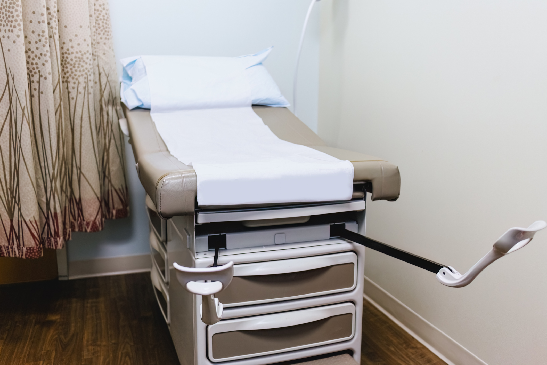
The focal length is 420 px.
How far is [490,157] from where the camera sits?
3.95 feet

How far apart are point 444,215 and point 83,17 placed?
1533 millimetres

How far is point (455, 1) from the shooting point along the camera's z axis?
4.28 feet

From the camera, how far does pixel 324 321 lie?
108 cm

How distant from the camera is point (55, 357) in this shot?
53.9 inches

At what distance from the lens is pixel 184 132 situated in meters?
1.38

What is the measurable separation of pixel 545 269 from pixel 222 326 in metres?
0.82

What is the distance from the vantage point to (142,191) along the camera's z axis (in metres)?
2.07

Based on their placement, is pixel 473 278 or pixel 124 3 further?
pixel 124 3

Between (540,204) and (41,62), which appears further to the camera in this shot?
(41,62)

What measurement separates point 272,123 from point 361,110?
0.49 metres

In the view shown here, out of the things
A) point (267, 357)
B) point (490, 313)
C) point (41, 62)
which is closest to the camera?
point (267, 357)

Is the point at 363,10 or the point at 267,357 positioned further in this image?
the point at 363,10

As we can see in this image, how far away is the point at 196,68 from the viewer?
1.63 m

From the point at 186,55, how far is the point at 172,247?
1130mm

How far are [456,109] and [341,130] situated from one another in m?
0.74

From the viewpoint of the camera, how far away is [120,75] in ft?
6.41

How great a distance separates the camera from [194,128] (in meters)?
1.42

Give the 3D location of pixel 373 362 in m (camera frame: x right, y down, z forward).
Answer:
(0.32, 0.58, 1.36)

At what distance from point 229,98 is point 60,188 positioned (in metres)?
0.77

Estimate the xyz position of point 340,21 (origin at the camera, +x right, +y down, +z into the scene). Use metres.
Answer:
(0.32, -0.75, 1.98)

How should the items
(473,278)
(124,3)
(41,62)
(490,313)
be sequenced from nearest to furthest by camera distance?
(473,278) → (490,313) → (41,62) → (124,3)

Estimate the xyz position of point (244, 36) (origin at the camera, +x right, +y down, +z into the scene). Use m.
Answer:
(-0.14, -0.71, 2.07)
